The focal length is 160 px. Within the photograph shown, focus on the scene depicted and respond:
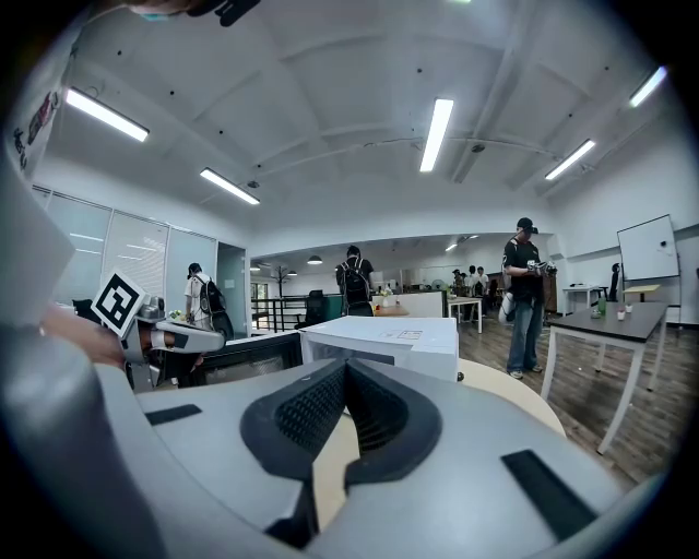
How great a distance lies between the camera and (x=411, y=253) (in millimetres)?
5050

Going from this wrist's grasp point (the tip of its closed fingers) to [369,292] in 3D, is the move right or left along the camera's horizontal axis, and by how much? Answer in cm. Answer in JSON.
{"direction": "right", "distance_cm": 25.9}

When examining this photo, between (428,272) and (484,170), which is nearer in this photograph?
(484,170)

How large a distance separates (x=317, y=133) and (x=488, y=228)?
3.87m

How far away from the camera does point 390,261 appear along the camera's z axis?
5210mm

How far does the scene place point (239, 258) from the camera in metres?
3.83

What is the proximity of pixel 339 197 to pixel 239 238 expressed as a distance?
2.73 m

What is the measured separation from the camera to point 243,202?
3.64 metres

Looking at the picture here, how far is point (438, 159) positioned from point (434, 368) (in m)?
3.90

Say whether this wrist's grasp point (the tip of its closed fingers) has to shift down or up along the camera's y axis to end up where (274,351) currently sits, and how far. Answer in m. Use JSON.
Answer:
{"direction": "down", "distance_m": 0.157}

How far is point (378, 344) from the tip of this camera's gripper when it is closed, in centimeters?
26.6

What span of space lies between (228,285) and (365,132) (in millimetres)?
4565

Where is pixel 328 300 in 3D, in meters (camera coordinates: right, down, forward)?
(-0.442, 0.498, 3.468)

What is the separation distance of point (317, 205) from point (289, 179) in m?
0.88

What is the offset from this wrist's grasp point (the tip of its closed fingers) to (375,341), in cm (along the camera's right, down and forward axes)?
(6.5, 8.8, 24.3)

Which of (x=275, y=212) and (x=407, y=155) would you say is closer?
(x=407, y=155)

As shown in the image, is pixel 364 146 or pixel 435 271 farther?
pixel 435 271

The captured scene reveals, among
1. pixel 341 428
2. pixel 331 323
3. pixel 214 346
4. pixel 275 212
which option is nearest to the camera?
pixel 214 346

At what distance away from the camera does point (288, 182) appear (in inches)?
135.73

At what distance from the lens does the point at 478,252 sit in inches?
172.23

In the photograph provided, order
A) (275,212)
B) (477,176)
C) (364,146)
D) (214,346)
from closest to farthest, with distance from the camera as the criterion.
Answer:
(214,346) < (364,146) < (477,176) < (275,212)

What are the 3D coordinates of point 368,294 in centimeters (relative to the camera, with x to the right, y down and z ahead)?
(23.7, 20.4, 197.3)

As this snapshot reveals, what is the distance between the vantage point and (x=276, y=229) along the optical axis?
3.94 meters

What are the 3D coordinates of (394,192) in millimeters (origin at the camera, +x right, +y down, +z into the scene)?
(1015, -1878, 3355)

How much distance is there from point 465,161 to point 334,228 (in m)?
3.10

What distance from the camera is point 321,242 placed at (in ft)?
11.92

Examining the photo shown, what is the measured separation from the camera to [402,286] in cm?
497.6
